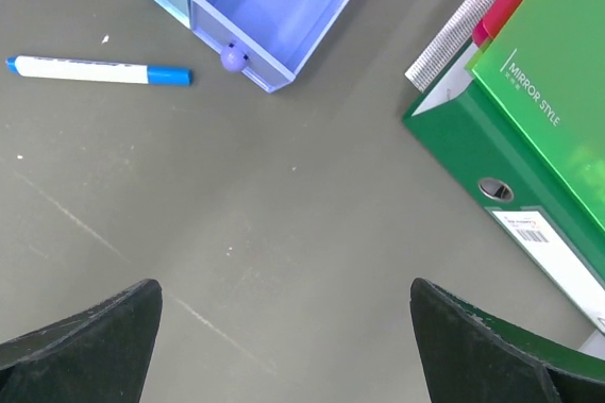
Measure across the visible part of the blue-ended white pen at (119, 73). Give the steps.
Physical size ≈ 12.6 cm
Endpoints: (6, 64), (193, 79)
Size in the image = √((193 - 6)² + (79 - 64)²) = 188 px
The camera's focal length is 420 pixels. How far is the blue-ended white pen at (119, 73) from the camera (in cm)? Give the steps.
Depth = focal length · physical size / size in the image = 420 · 12.6 / 188 = 28.1 cm
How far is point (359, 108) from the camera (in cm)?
34.4
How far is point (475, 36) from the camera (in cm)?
27.9
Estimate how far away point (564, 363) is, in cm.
7.8
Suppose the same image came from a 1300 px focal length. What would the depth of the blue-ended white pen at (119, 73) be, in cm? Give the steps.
Depth = focal length · physical size / size in the image = 1300 · 12.6 / 188 = 87.1 cm
